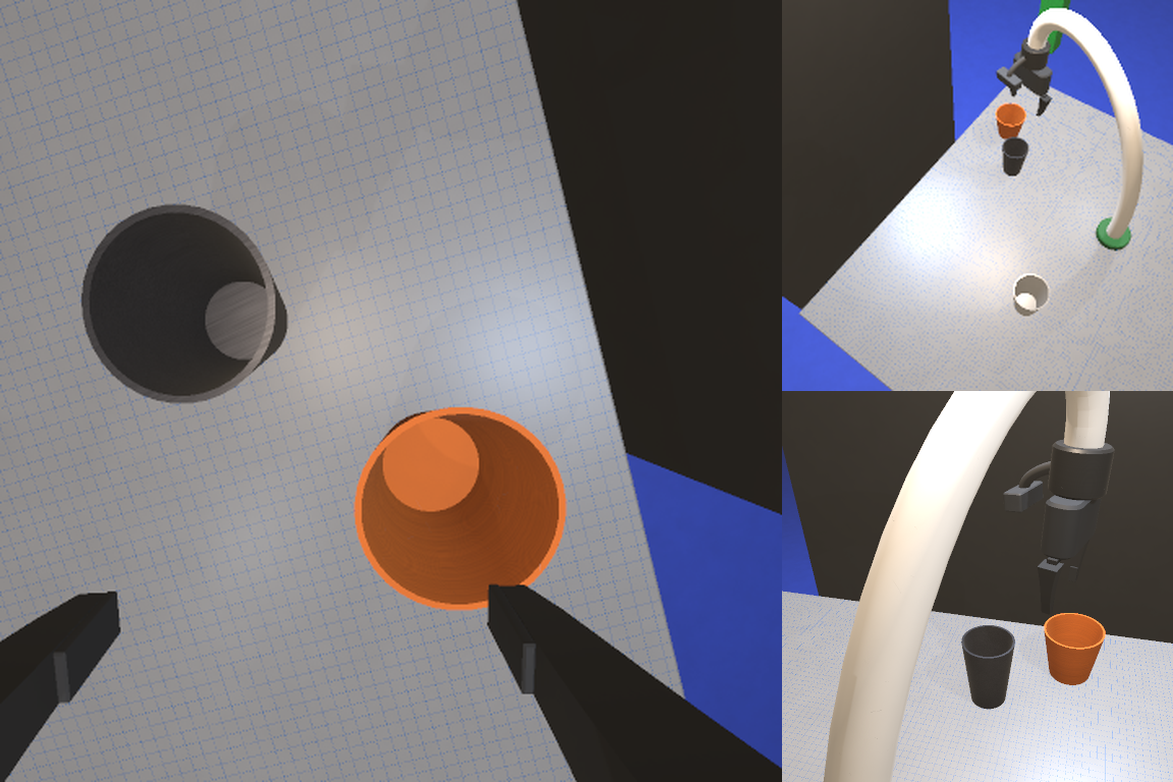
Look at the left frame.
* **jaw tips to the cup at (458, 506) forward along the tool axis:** 16.1cm.
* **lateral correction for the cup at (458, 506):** Right.
